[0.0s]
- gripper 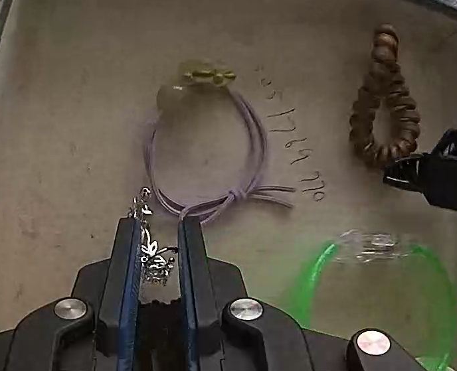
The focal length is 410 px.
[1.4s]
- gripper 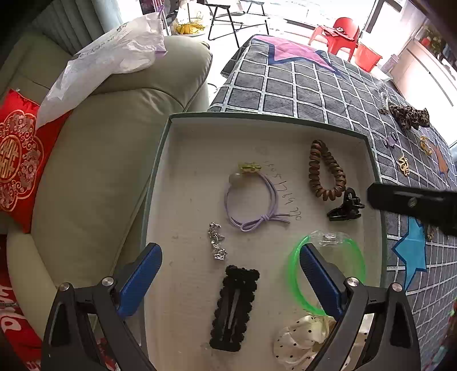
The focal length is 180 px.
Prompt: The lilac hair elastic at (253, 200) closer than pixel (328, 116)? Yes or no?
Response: Yes.

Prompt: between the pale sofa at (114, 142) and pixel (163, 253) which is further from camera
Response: The pale sofa at (114, 142).

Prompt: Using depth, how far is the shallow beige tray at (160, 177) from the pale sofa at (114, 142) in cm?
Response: 24.5 centimetres.

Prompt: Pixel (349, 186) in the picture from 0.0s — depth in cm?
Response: 16.7 centimetres.

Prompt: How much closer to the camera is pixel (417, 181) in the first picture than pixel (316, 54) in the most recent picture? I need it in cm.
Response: 9.5 centimetres.

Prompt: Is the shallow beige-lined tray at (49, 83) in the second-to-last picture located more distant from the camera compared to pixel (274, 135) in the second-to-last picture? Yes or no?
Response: No.

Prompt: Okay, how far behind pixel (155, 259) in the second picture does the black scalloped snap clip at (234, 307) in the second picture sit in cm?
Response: 2.4 centimetres.

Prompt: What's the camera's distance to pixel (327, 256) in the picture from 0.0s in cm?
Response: 16.0 centimetres.

